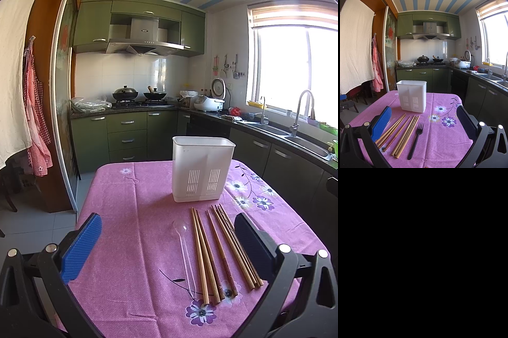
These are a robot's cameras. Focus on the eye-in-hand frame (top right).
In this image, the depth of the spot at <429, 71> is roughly 188.2 centimetres.
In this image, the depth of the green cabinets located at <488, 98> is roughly 62.5 centimetres.
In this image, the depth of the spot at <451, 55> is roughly 231.1 centimetres.
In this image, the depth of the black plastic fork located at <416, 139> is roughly 24.5 centimetres.
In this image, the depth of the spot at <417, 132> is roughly 27.2 centimetres.
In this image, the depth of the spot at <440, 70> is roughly 188.1 centimetres.
